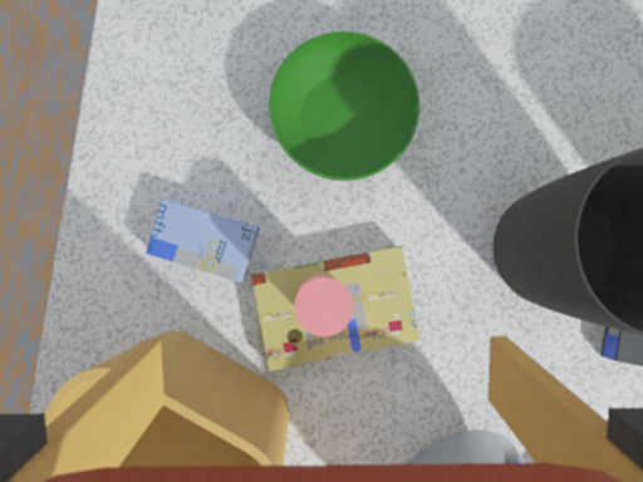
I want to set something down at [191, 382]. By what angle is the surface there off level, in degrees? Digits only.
90
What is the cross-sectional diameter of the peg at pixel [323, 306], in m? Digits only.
0.029
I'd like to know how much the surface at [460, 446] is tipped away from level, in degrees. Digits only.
90
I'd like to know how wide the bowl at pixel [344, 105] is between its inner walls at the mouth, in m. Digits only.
0.085
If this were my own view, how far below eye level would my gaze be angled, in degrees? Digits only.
87
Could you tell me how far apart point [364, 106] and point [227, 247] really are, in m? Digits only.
0.124
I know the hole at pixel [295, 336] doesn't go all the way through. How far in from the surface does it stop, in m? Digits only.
0.008
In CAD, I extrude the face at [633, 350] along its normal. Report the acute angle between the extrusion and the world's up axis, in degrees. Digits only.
0
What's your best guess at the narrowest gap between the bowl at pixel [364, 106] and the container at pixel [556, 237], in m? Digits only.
0.073
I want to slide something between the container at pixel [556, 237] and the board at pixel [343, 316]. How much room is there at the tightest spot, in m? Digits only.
0.058
